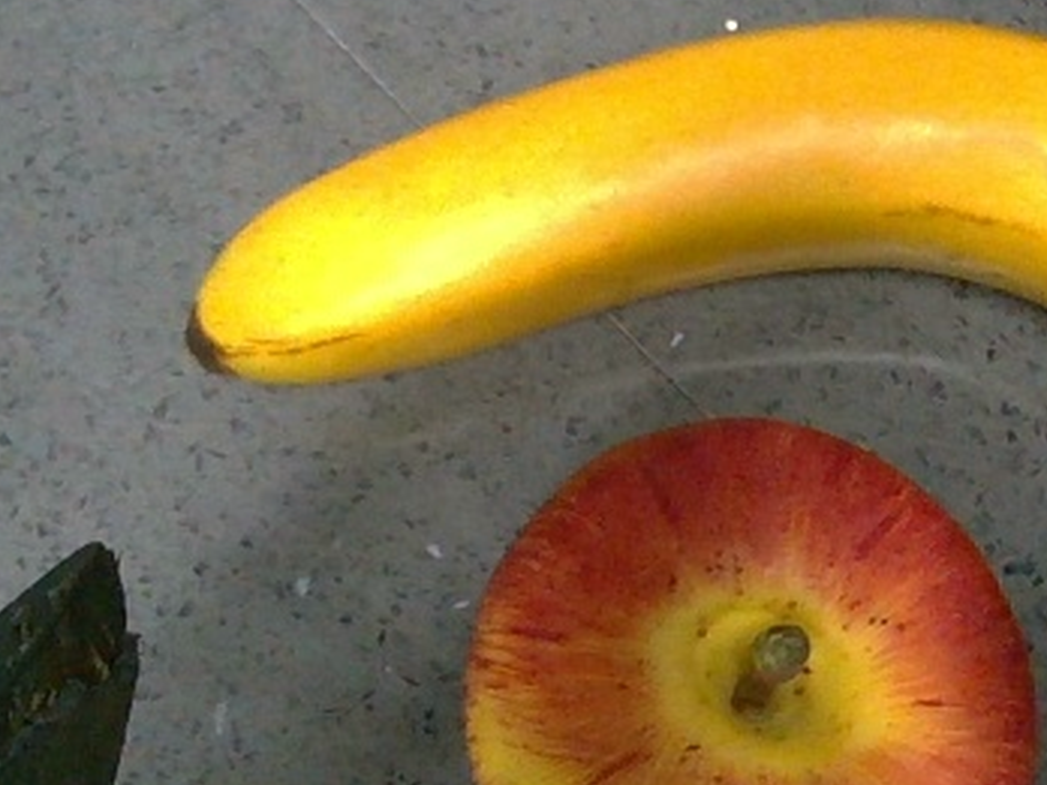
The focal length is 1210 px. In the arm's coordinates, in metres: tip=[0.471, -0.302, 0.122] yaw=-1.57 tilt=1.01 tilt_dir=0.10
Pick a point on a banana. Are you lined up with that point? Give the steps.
Banana: at (1030, 166)
Going straight down, the gripper lands at: (615, 652)
Offset right in the picture ≈ 0.064 m
Offset up in the picture ≈ 0.075 m
Picture right, in the arm's axes = (cos(yaw), sin(yaw)) = (cos(-1.57), sin(-1.57)) = (0.001, -1.000)
Picture up, in the arm's axes = (-sin(yaw), cos(yaw)) = (1.000, 0.001)
Move = offset right * picture right + offset up * picture up = 0.064 * (0.001, -1.000) + 0.075 * (1.000, 0.001) = (0.075, -0.064) m
Goal = tip + move = (0.471, -0.302) + (0.075, -0.064) = (0.546, -0.366) m
Length of the move = sqrt(0.075^2 + (-0.064)^2) = 0.099 m
Lined up (within 0.02 m)? 0.099 >= 0.02, so no
